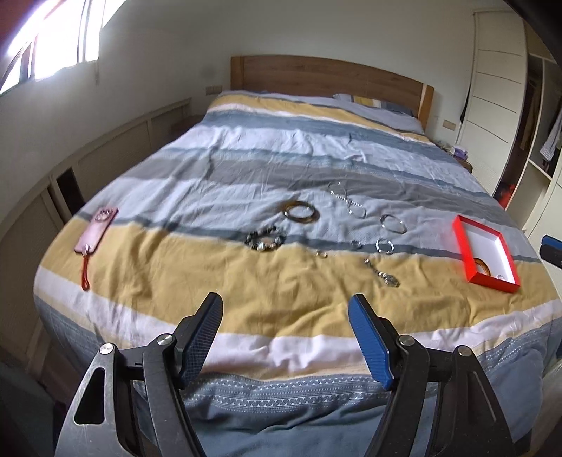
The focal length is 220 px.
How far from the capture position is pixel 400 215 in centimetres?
50.3

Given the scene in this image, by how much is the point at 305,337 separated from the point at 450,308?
27.7 cm

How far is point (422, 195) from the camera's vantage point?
60.1 centimetres

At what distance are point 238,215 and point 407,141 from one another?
50.94 inches

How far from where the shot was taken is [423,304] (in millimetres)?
296

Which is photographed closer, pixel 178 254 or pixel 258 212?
pixel 178 254

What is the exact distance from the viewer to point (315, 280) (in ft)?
1.101

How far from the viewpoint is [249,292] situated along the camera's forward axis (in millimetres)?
319

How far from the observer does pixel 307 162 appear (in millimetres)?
678

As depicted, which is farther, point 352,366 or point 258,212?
point 258,212

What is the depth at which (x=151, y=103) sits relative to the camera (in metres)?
1.172

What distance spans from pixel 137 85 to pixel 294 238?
5.230 feet

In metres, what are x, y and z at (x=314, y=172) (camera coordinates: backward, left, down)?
(-0.625, -0.085, -0.202)

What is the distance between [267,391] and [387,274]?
282 millimetres

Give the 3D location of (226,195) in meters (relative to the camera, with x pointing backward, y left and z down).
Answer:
(-0.498, 0.142, -0.106)

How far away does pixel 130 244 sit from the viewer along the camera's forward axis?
33.8 cm

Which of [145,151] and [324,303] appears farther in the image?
[145,151]
